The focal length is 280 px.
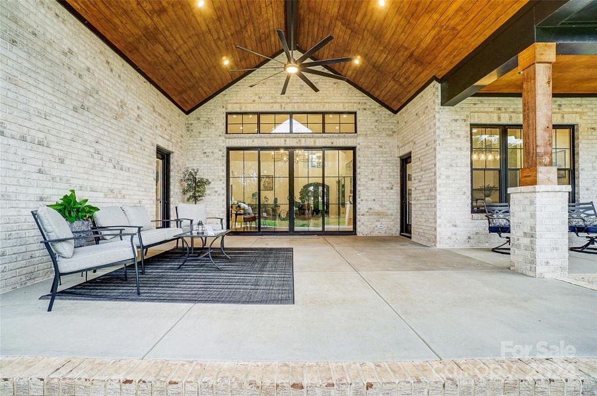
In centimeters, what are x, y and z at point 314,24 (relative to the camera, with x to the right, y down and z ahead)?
(35, -395, 627)

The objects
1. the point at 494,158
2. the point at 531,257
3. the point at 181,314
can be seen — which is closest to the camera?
the point at 181,314

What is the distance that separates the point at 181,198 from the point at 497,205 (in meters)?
7.22

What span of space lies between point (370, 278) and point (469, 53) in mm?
4142

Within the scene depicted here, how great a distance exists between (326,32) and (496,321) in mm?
6426

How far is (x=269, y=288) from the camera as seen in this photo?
9.39 feet

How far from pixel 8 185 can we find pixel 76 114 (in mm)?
1411

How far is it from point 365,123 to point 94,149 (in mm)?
6229

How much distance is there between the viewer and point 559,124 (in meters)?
5.95

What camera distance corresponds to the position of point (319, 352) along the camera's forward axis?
1.63m

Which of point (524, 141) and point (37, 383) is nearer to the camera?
point (37, 383)

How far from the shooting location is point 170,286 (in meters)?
2.94

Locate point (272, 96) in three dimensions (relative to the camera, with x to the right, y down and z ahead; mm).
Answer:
(-728, -2848, 7691)

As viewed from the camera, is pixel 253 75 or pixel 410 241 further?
pixel 253 75

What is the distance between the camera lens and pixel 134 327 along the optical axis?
1.96m

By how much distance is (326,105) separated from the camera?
25.3ft

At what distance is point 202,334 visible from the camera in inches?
72.9

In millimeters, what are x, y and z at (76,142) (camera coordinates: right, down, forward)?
(-3080, -767, 3830)

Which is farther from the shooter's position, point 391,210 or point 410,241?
point 391,210

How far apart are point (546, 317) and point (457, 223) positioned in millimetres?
3603

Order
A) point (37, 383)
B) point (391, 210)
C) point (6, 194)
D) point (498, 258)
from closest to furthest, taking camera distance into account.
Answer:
point (37, 383) < point (6, 194) < point (498, 258) < point (391, 210)

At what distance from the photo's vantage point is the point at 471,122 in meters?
5.58

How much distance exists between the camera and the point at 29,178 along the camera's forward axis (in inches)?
121
